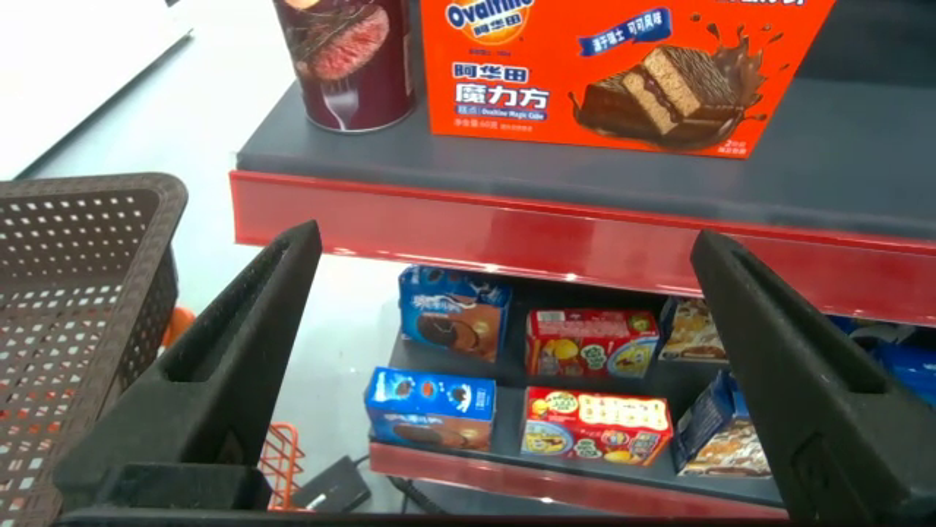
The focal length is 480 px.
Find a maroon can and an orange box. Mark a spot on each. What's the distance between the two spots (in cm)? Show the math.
Maroon can: at (345, 34), depth ≈ 23.2 cm
Orange box: at (658, 75), depth ≈ 22.4 cm
Difference across the image ≈ 15.0 cm
Depth difference = 23.2 − 22.4 = 0.8 cm
Distance = √(difference across the image² + depth difference²) = √(15.0² + 0.8²) = 15.0 cm
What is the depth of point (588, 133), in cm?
25.2
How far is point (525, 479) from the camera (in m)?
0.529
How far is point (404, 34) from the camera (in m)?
0.245
